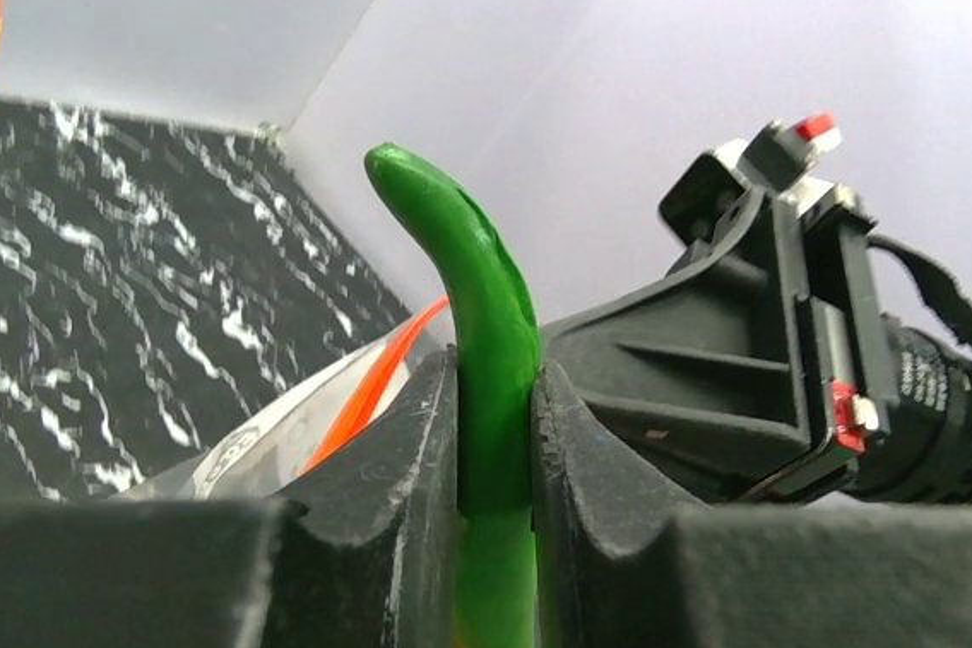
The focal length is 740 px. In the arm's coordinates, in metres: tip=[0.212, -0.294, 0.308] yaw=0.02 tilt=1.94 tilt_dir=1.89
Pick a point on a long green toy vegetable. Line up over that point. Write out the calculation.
Long green toy vegetable: at (469, 236)
Going straight down, the gripper lands: below the image
Error right in the image: about -0.024 m
Error up in the image: about -0.016 m, ignoring height (the point only appears above the landing spot because of the viewpoint)
Image right, in the arm's axes = (cos(yaw), sin(yaw)) = (cos(0.02), sin(0.02)) = (1.000, 0.020)
Image up, in the arm's axes = (-sin(yaw), cos(yaw)) = (-0.020, 1.000)
Move = error right * image right + error up * image up = -0.024 * (1.000, 0.020) + (-0.016) * (-0.020, 1.000) = (-0.024, -0.016) m
Target = tip + move = (0.212, -0.294) + (-0.024, -0.016) = (0.188, -0.310) m
Distance to move = sqrt((-0.024)^2 + (-0.016)^2) = 0.029 m
Lined up before moving (within 0.02 m)? 0.029 >= 0.02, so no
